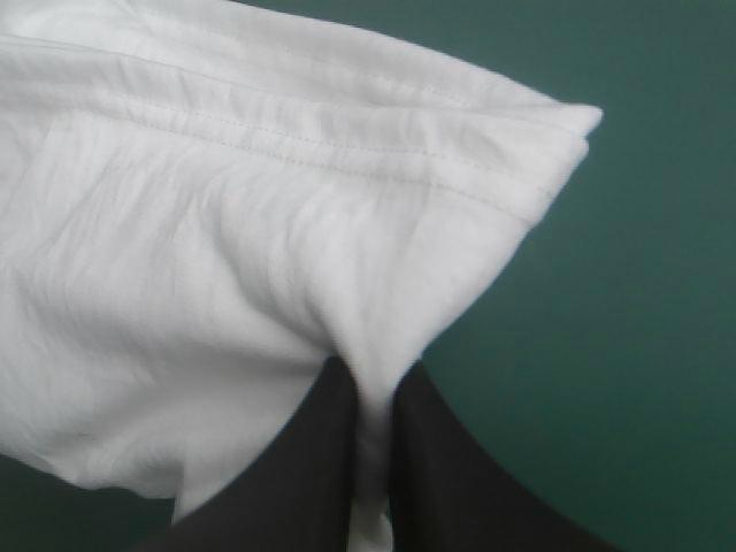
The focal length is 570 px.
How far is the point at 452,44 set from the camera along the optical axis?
0.232 m

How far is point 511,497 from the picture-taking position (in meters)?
0.071

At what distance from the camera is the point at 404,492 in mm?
90

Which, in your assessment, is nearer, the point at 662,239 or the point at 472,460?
the point at 472,460

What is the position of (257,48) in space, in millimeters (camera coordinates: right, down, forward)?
(-34, -63, 179)

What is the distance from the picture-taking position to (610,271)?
0.730 ft

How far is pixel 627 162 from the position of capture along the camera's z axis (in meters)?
0.227

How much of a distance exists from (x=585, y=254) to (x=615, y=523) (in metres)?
0.103

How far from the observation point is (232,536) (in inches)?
2.38

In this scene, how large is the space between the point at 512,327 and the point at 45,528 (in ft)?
0.687

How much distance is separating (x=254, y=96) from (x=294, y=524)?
136mm

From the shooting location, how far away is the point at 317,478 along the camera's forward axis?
0.246 feet

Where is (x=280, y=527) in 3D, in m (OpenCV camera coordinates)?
(-0.009, 0.031, 0.063)

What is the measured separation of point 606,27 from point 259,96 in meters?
0.149

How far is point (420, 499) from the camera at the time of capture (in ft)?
0.239

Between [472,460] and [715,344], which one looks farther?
[715,344]
